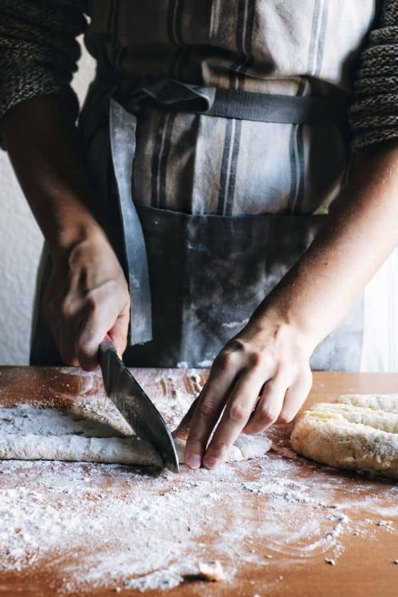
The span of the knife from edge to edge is 36 mm.
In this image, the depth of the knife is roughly 1197 mm.
